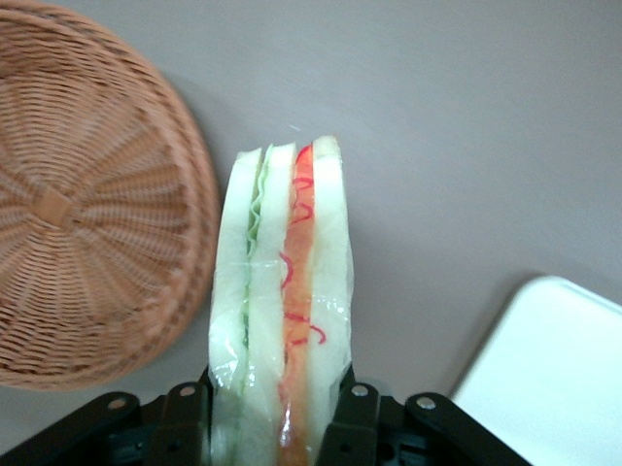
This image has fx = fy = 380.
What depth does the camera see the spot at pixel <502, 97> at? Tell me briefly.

31.2cm.

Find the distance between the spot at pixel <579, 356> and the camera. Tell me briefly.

Its depth is about 35.3cm.

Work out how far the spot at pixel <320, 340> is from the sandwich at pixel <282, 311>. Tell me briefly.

Roughly 1.5cm in a straight line.

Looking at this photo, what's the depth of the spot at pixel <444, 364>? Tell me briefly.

The camera is 35.8cm from the spot at pixel <444, 364>.

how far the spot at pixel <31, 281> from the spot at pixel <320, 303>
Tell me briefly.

roughly 33.0cm

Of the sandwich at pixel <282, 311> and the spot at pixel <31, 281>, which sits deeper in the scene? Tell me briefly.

The spot at pixel <31, 281> is deeper.

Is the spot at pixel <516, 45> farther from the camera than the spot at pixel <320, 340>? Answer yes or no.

yes

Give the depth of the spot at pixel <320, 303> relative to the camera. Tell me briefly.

I'd estimate 12.1cm.

